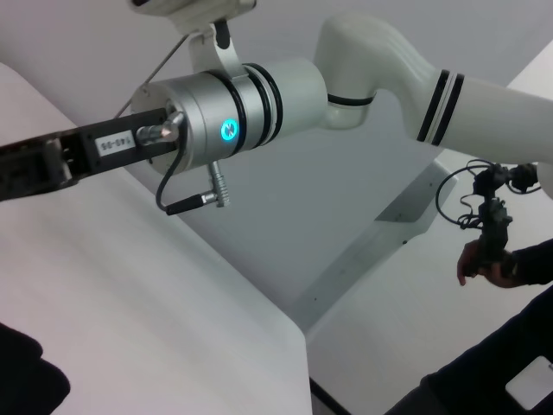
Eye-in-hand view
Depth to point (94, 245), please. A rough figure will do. Maybe 48 cm.
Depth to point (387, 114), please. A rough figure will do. Maybe 74 cm.
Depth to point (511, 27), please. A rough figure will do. Maybe 71 cm.
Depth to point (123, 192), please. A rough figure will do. Maybe 65 cm.
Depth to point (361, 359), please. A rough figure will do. Maybe 224 cm.
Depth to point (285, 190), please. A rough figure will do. Maybe 76 cm.
